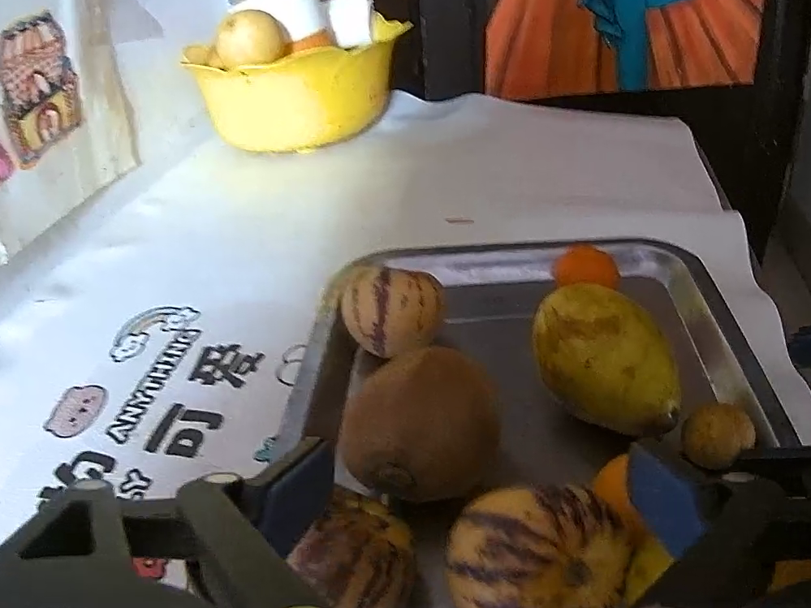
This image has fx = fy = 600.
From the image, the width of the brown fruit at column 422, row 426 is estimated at 2.1 inches.
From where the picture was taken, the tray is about 12.7 inches away.
